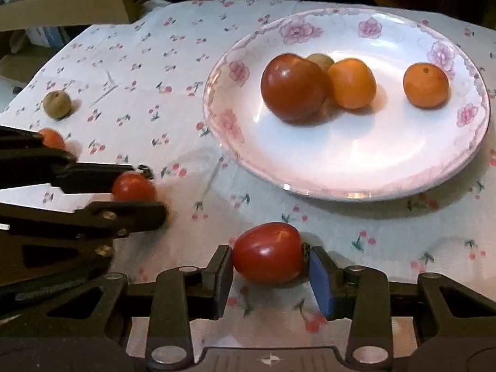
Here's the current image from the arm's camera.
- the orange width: 0.03 metres.
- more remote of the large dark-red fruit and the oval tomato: The large dark-red fruit.
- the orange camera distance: 0.21 metres.
